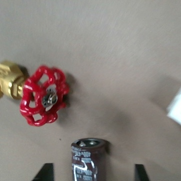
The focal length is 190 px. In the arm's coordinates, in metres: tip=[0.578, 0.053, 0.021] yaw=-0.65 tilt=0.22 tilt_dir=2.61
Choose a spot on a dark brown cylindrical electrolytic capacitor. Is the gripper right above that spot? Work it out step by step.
Dark brown cylindrical electrolytic capacitor: pixel (88, 177)
Going straight down, the gripper lands at: (93, 178)
Error right in the image ≈ -0.003 m
Error up in the image ≈ 0.002 m
Image right, in the arm's axes = (cos(yaw), sin(yaw)) = (cos(-0.65), sin(-0.65)) = (0.796, -0.605)
Image up, in the arm's axes = (-sin(yaw), cos(yaw)) = (0.605, 0.796)
Move = error right · image right + error up · image up = -0.003 · (0.796, -0.605) + 0.002 · (0.605, 0.796) = (-0.001, 0.003) m
New position = tip + move = (0.578, 0.053) + (-0.001, 0.003) = (0.577, 0.056) m
Length of the move = √((-0.001)² + 0.003²) = 0.003 m
Lined up (within 0.02 m)? 0.003 < 0.02, so yes
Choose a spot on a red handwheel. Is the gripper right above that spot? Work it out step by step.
Red handwheel: pixel (43, 96)
Going straight down, the gripper lands at: (93, 178)
Error right in the image ≈ -0.032 m
Error up in the image ≈ 0.071 m
Image right, in the arm's axes = (cos(yaw), sin(yaw)) = (cos(-0.65), sin(-0.65)) = (0.796, -0.605)
Image up, in the arm's axes = (-sin(yaw), cos(yaw)) = (0.605, 0.796)
Move = error right · image right + error up · image up = -0.032 · (0.796, -0.605) + 0.071 · (0.605, 0.796) = (0.017, 0.076) m
New position = tip + move = (0.578, 0.053) + (0.017, 0.076) = (0.595, 0.129) m
Length of the move = √(0.017² + 0.076²) = 0.078 m
Lined up (within 0.02 m)? 0.078 ≥ 0.02, so no
